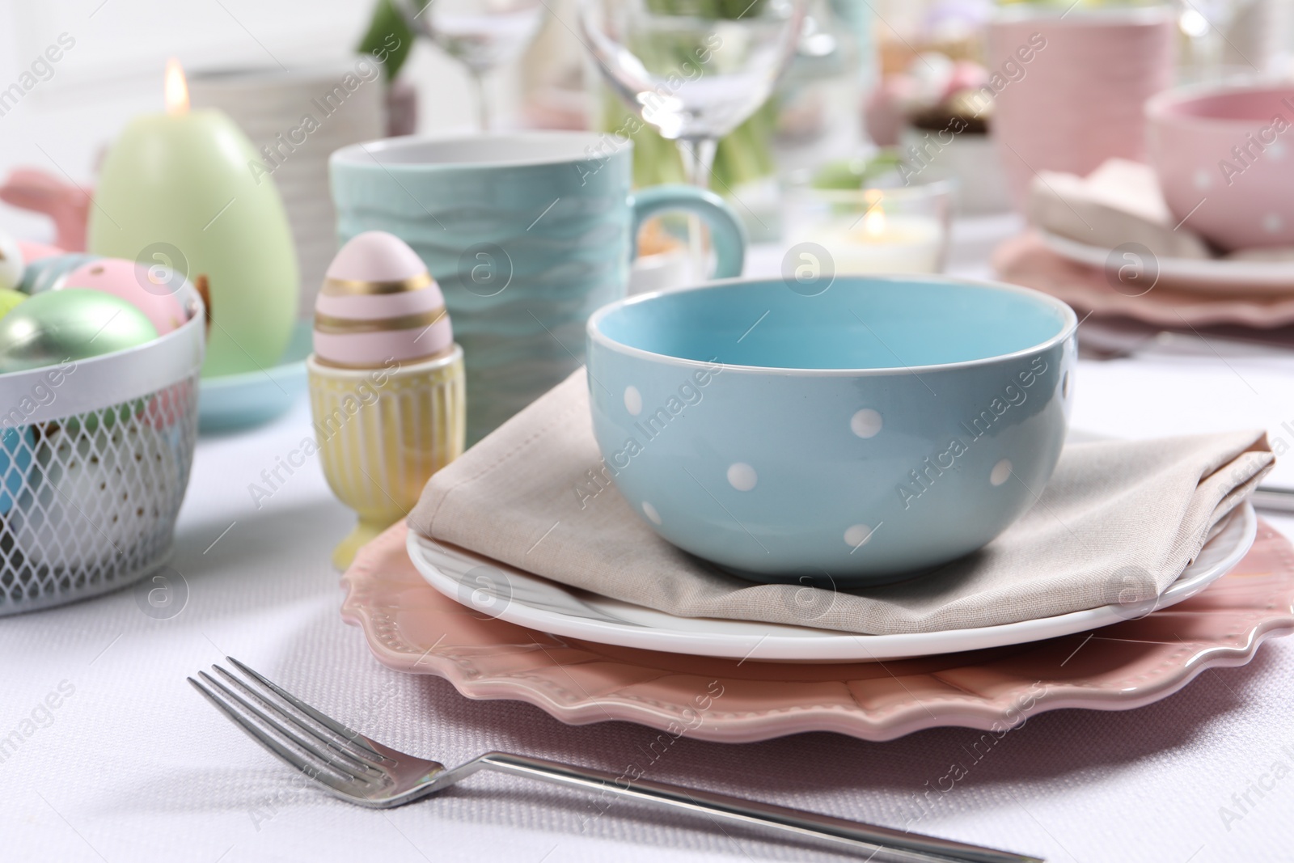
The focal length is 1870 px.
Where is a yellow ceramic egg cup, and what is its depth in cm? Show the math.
Position in the image: (387, 435)
Edges: (333, 562), (454, 344)
Span in the image = √((454 - 333)² + (562 - 344)²) = 249 px
Real span ≈ 8.0 cm
Depth = focal length × real span / span in the image = 1870 × 8.0 / 249 = 60.1 cm
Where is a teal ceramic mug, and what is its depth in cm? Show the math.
Position in the image: (515, 241)
Edges: (333, 198), (741, 272)
Span in the image = √((741 - 333)² + (272 - 198)²) = 415 px
Real span ≈ 14.5 cm
Depth = focal length × real span / span in the image = 1870 × 14.5 / 415 = 65.3 cm
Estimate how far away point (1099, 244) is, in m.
0.848
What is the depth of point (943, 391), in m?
0.498
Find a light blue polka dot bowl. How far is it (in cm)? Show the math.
Position in the image: (832, 420)
Edges: (595, 423), (1065, 412)
Span in the image = √((1065 - 595)² + (423 - 412)²) = 470 px
Real span ≈ 12.9 cm
Depth = focal length × real span / span in the image = 1870 × 12.9 / 470 = 51.3 cm
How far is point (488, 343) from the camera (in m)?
0.656
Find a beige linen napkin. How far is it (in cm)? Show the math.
Position in the image: (998, 582)
Edges: (409, 524), (1205, 537)
Span in the image = √((1205 - 409)² + (537 - 524)²) = 796 px
Real span ≈ 22.8 cm
Depth = focal length × real span / span in the image = 1870 × 22.8 / 796 = 53.6 cm
